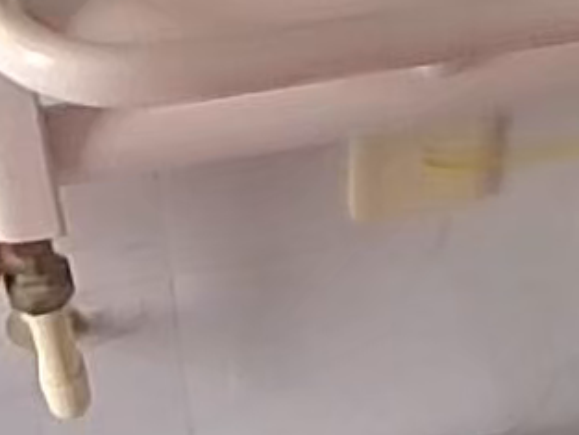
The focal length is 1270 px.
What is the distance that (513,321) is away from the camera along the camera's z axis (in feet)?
3.381

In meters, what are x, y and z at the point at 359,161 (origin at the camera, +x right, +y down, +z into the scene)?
(0.042, -0.033, 0.756)

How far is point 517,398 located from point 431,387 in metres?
0.072

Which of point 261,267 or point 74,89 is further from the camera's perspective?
point 261,267

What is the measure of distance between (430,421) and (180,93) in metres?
0.611

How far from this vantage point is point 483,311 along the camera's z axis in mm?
1033

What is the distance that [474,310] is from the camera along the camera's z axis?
3.400 ft

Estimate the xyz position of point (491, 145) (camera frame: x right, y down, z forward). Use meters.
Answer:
(0.122, -0.044, 0.762)

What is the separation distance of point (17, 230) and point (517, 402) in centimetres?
55.9

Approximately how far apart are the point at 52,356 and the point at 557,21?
34.3 cm

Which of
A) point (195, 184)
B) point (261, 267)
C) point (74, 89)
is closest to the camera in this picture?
point (74, 89)

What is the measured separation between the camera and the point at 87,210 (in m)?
0.745

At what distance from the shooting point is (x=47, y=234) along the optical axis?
630 millimetres

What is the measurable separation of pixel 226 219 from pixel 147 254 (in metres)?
0.055

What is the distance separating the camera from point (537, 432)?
105.8 cm

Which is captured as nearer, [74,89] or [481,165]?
[74,89]

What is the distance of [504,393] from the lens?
3.467ft

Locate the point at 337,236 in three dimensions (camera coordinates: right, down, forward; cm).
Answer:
(3.1, 1.2, 80.4)

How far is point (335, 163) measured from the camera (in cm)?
75.5

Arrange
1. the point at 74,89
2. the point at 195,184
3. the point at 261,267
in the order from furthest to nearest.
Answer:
the point at 261,267
the point at 195,184
the point at 74,89

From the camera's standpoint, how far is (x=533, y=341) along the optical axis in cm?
103.1

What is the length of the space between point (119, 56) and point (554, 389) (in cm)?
64.6
